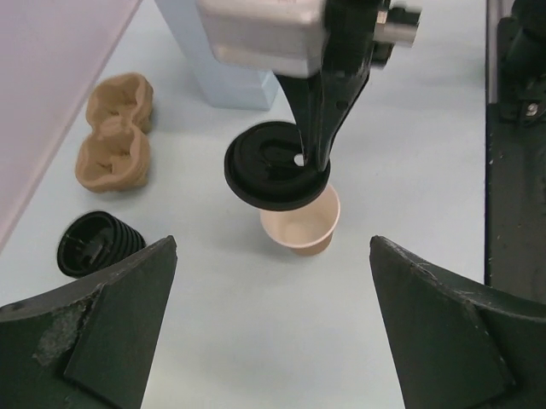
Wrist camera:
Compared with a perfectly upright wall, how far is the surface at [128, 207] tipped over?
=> about 90°
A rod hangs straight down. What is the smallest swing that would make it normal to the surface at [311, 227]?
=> about 4°
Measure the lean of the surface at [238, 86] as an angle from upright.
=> about 1°
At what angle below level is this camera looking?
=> about 63°
